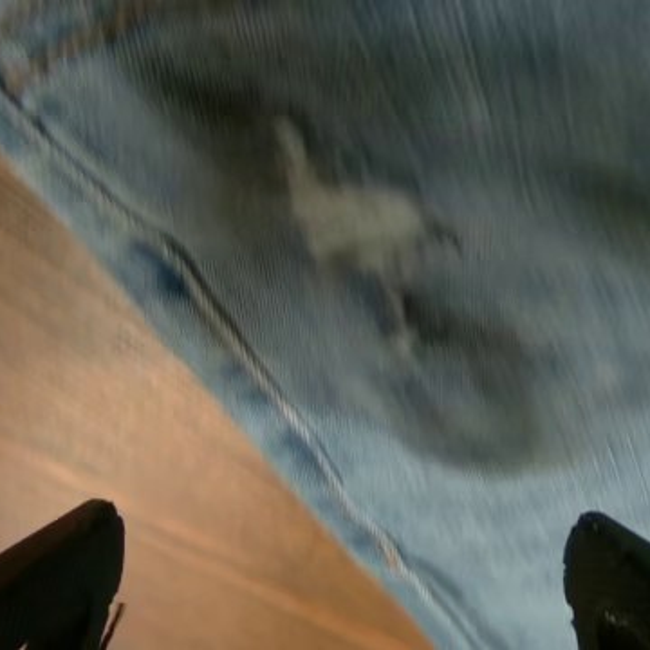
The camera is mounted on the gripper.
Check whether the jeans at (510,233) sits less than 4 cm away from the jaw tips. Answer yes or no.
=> No
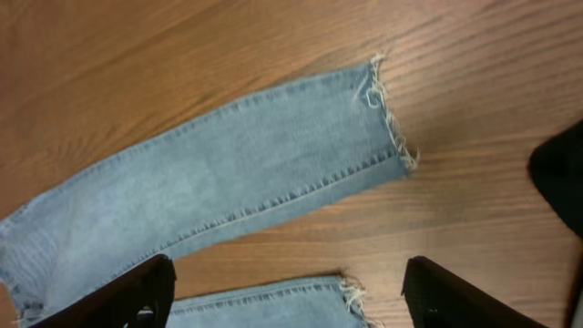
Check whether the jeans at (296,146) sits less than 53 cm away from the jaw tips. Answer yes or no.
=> Yes
